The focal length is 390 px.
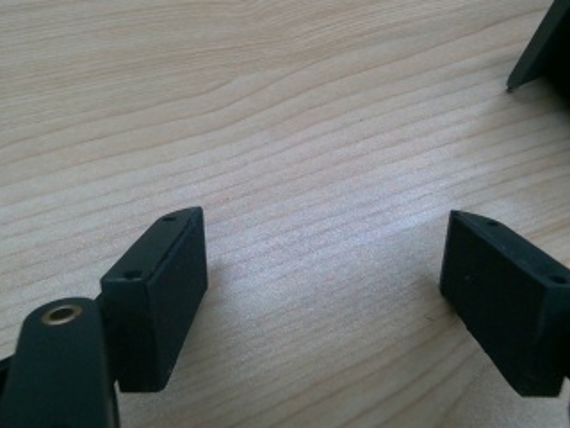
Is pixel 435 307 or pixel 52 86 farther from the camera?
pixel 52 86

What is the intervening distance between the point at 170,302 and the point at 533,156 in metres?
0.125

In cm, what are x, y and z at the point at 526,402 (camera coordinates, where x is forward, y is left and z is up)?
(9.2, -5.9, -4.6)

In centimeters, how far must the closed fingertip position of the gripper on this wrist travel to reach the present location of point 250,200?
2.6

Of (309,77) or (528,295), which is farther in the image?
(309,77)

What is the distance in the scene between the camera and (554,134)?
5.26 inches

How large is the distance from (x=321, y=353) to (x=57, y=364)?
63 mm

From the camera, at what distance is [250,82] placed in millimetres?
146

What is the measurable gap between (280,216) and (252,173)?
1.8 centimetres

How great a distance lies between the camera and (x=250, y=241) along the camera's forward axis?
11.4 centimetres

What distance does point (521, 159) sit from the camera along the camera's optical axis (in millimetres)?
128

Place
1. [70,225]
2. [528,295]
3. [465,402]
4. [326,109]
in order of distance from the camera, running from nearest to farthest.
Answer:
[528,295] < [465,402] < [70,225] < [326,109]

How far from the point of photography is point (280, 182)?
124 mm

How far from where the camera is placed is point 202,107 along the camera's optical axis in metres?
0.139

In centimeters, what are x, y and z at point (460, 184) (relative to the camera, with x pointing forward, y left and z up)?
(12.4, -5.7, 0.9)

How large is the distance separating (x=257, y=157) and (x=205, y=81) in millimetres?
41

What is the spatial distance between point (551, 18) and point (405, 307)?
0.100 m

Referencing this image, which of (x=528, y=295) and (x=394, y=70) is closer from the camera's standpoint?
(x=528, y=295)

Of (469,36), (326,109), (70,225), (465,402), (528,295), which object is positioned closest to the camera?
(528,295)

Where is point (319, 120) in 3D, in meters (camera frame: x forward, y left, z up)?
(0.137, -0.012, 0.033)

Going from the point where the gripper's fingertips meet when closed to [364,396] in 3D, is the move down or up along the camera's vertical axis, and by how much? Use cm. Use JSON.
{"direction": "down", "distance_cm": 3.7}

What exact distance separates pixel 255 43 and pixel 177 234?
4.18 inches

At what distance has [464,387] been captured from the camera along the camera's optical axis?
0.095 metres

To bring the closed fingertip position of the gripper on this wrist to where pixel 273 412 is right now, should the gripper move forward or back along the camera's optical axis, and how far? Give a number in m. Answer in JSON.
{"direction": "back", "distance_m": 0.021}

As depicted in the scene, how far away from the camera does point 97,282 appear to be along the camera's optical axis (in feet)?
0.352

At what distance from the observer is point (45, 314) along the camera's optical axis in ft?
0.207

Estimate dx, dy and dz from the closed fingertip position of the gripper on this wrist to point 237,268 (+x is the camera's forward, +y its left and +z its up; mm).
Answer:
(-3, 24, -8)
